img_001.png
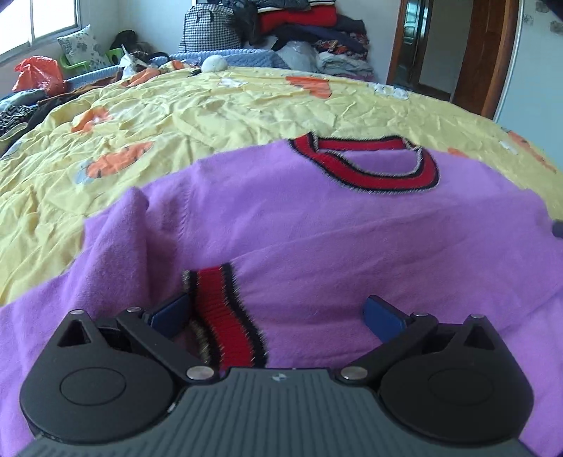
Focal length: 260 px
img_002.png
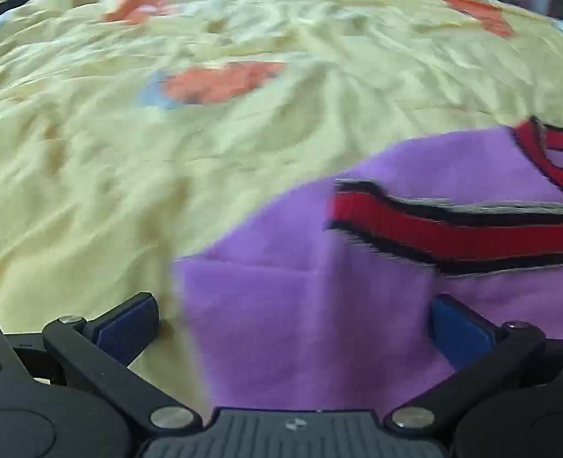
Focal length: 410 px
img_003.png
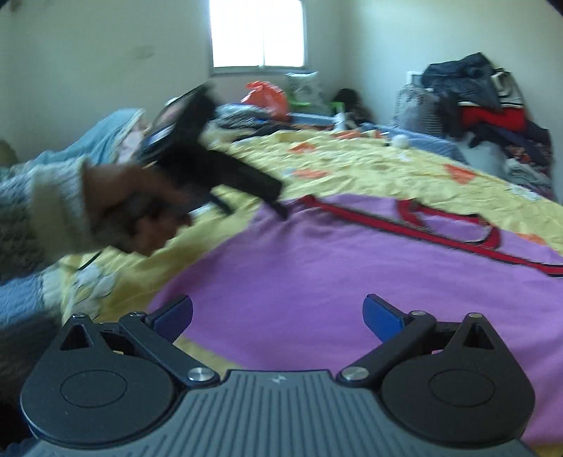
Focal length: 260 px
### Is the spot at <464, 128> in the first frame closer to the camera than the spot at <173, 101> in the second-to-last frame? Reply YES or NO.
NO.

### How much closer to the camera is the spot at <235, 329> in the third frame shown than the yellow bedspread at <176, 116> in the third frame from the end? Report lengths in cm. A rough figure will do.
12 centimeters.

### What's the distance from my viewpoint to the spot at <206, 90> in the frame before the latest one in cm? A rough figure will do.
Approx. 24 centimeters.

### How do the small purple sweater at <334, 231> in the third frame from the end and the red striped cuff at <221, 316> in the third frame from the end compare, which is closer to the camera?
The red striped cuff.

